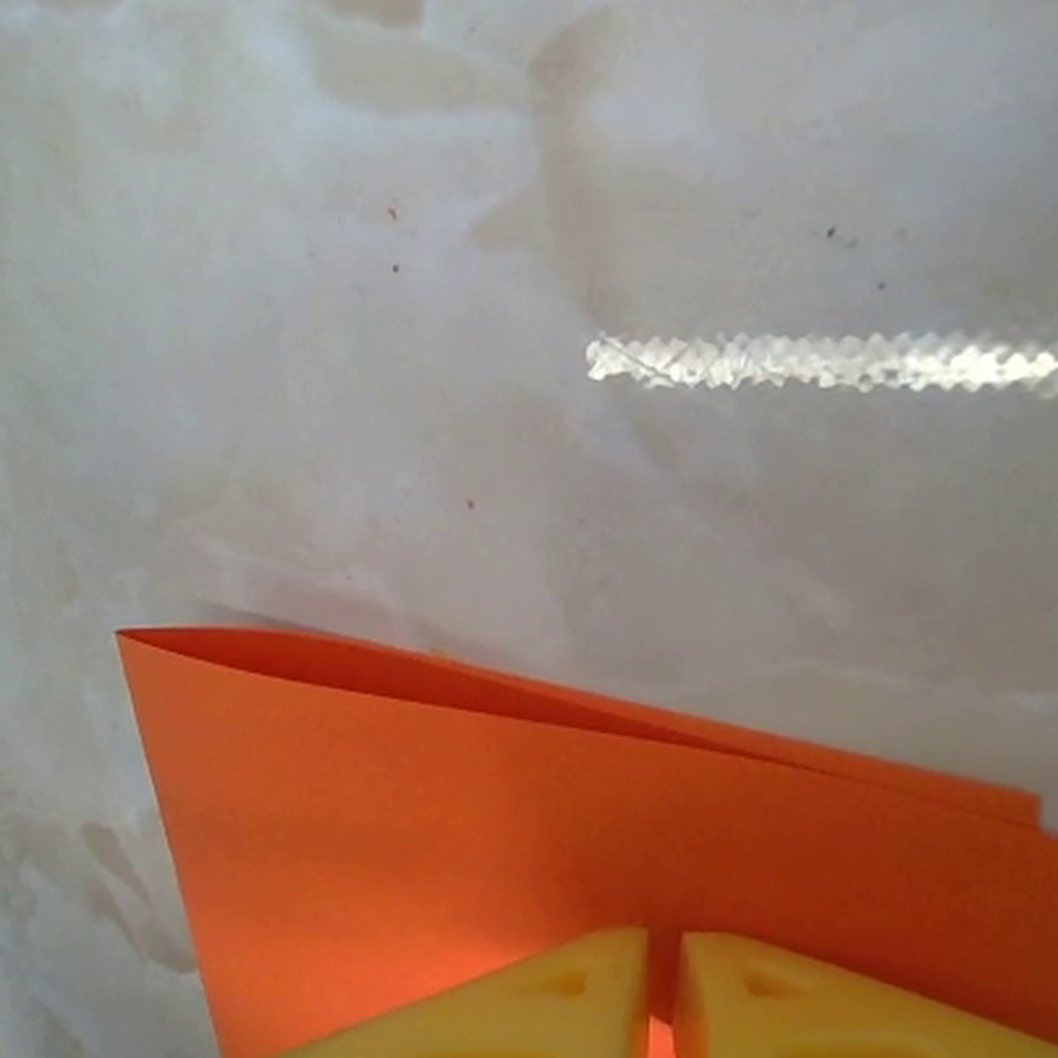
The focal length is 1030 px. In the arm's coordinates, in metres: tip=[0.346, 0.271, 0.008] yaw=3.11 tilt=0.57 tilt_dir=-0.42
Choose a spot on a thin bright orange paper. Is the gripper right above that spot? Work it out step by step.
Thin bright orange paper: at (396, 823)
Going straight down, the gripper lands at: (678, 973)
Error right in the image ≈ -0.030 m
Error up in the image ≈ 0.009 m
Image right, in the arm's axes = (cos(yaw), sin(yaw)) = (cos(3.11), sin(3.11)) = (-1.000, 0.032)
Image up, in the arm's axes = (-sin(yaw), cos(yaw)) = (-0.032, -1.000)
Move = error right × image right + error up × image up = -0.030 × (-1.000, 0.032) + 0.009 × (-0.032, -1.000) = (0.030, -0.010) m
New position = tip + move = (0.346, 0.271) + (0.030, -0.010) = (0.376, 0.261) m
Distance to move = √(0.030² + (-0.010)²) = 0.032 m
Lined up (within 0.02 m)? 0.032 ≥ 0.02, so no
